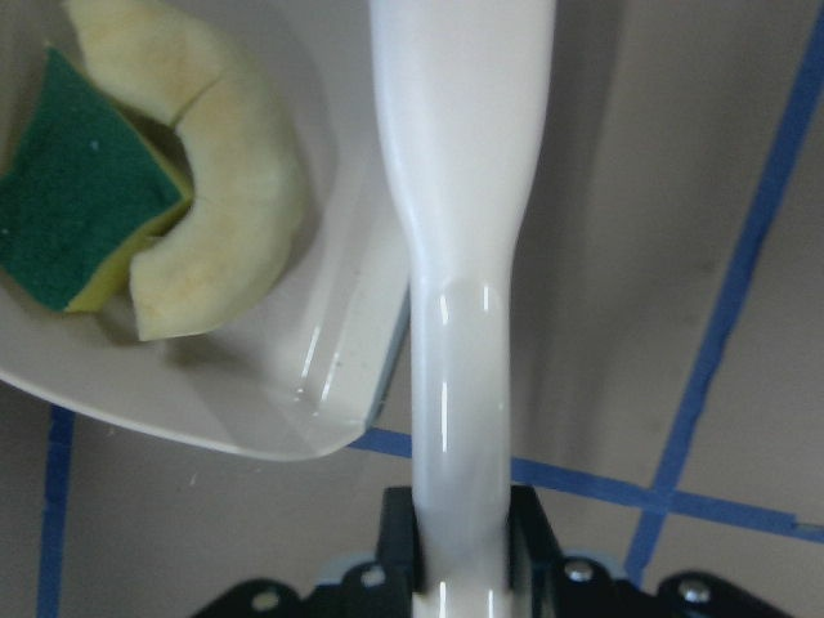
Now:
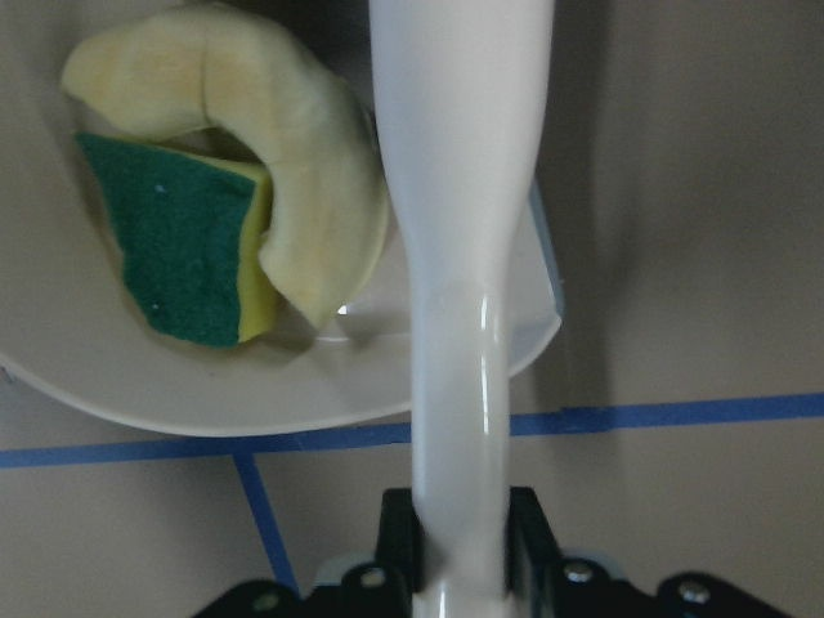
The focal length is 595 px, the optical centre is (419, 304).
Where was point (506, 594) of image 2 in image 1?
moved
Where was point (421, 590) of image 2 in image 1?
moved
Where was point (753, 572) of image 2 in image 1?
out of view
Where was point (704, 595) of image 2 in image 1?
on the gripper
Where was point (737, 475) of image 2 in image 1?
out of view
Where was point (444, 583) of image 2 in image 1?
moved
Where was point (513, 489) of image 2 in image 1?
on the gripper
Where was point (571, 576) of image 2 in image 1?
on the gripper
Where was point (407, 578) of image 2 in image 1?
on the gripper
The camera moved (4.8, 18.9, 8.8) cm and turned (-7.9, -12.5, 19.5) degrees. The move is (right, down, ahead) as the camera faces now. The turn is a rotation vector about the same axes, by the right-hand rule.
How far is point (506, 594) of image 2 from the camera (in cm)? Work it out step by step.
Match in image 1: it moved, so can't triangulate
Estimated depth ≈ 13.9 cm
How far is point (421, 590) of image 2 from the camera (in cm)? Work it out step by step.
Match in image 1: it moved, so can't triangulate
Estimated depth ≈ 14.0 cm
